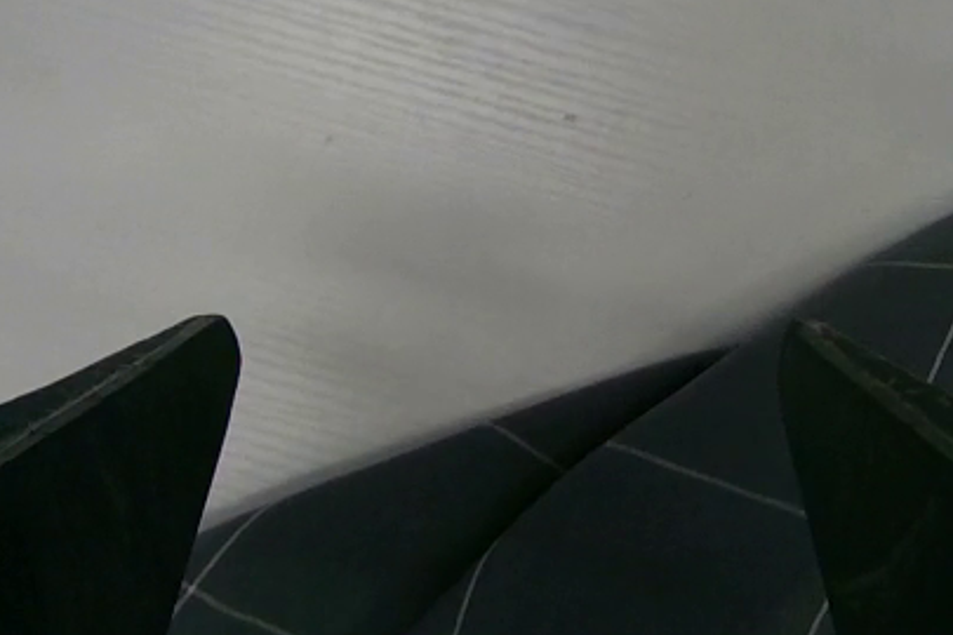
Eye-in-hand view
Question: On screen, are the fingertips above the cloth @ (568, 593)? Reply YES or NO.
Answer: YES

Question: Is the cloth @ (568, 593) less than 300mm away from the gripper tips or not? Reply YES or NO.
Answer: YES

